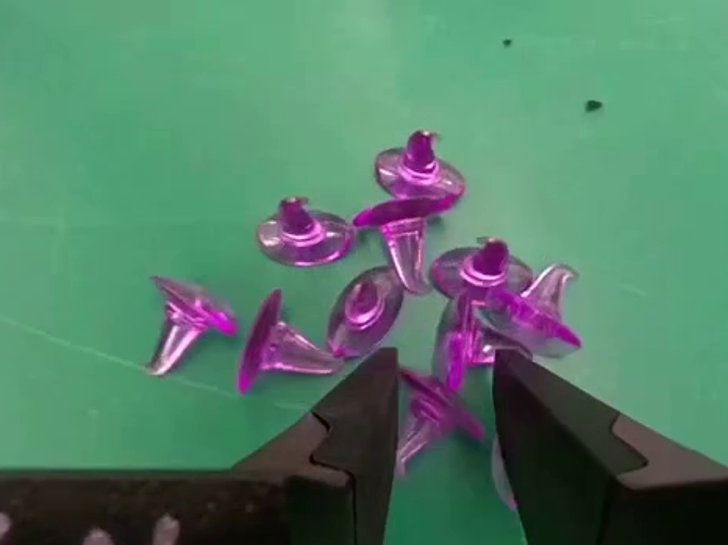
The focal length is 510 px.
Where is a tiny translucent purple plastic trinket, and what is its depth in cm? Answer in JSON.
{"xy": [199, 313], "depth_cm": 12.0}
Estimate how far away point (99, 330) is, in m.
0.124
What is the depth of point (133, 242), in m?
0.131
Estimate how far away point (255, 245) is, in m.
0.130
